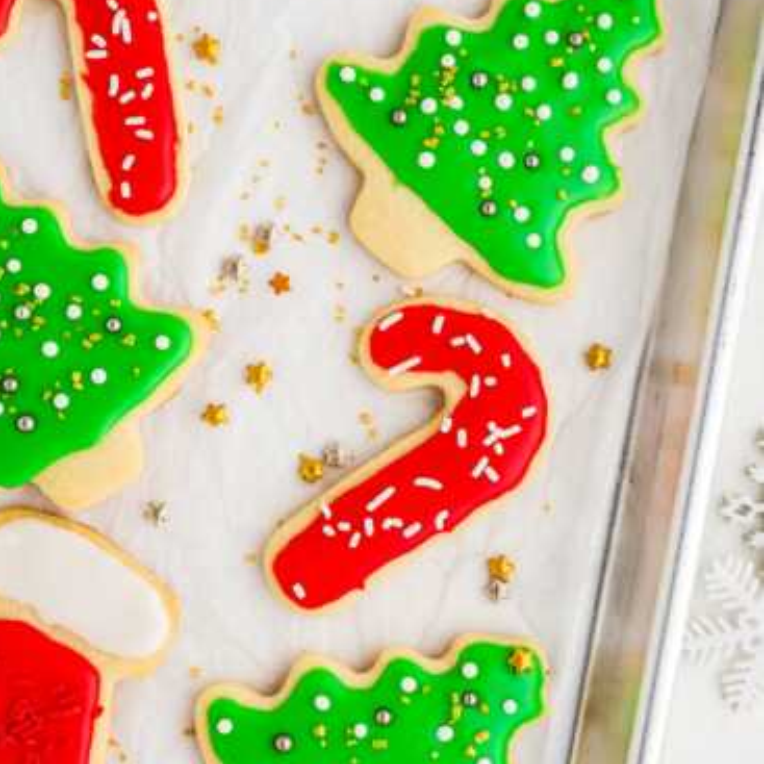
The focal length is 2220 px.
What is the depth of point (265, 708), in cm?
56.0
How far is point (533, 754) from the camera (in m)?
0.562
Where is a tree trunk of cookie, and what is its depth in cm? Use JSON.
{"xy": [400, 230], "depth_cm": 55.7}
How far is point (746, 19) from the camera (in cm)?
55.4
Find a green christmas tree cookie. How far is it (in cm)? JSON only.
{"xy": [30, 346], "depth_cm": 56.1}
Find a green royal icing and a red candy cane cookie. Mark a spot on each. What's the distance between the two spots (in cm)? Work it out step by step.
Green royal icing: pixel (513, 117), depth ~ 55.7 cm
Red candy cane cookie: pixel (423, 456), depth ~ 55.7 cm
Gap across the image ~ 8.8 cm
Depth gap = 55.7 - 55.7 = 0.0 cm
Total distance = sqrt(gap across the image**2 + depth gap**2) = sqrt(8.8**2 + 0.0**2) = 8.8 cm
